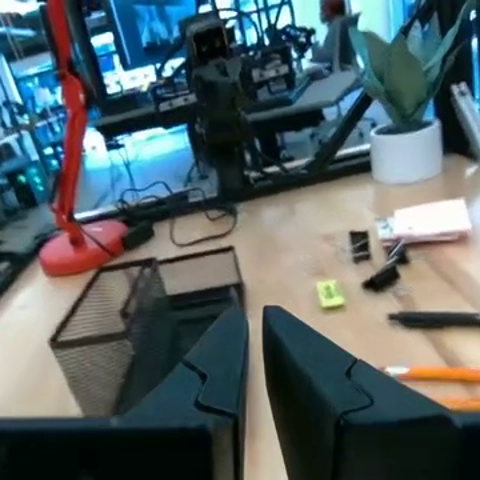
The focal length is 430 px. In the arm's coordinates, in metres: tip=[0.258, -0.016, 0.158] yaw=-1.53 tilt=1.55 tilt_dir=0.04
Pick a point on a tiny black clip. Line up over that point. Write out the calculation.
Tiny black clip: pixel (384, 279)
Spot straight below the gripper: below the image
Error right in the image ≈ 0.120 m
Error up in the image ≈ 0.266 m
Image right, in the arm's axes = (cos(yaw), sin(yaw)) = (cos(-1.53), sin(-1.53)) = (0.041, -0.999)
Image up, in the arm's axes = (-sin(yaw), cos(yaw)) = (0.999, 0.041)
Move = error right × image right + error up × image up = 0.120 × (0.041, -0.999) + 0.266 × (0.999, 0.041) = (0.271, -0.109) m
New position = tip + move = (0.258, -0.016) + (0.271, -0.109) = (0.529, -0.125) m
Distance to move = √(0.271² + (-0.109)²) = 0.292 m
Lined up before moving (within 0.02 m)? 0.292 ≥ 0.02, so no
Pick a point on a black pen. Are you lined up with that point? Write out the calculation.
Black pen: pixel (411, 319)
Spot straight below the gripper: below the image
Error right in the image ≈ 0.117 m
Error up in the image ≈ 0.205 m
Image right, in the arm's axes = (cos(yaw), sin(yaw)) = (cos(-1.53), sin(-1.53)) = (0.041, -0.999)
Image up, in the arm's axes = (-sin(yaw), cos(yaw)) = (0.999, 0.041)
Move = error right × image right + error up × image up = 0.117 × (0.041, -0.999) + 0.205 × (0.999, 0.041) = (0.210, -0.108) m
New position = tip + move = (0.258, -0.016) + (0.210, -0.108) = (0.468, -0.124) m
Distance to move = √(0.210² + (-0.108)²) = 0.236 m
Lined up (within 0.02 m)? 0.236 ≥ 0.02, so no
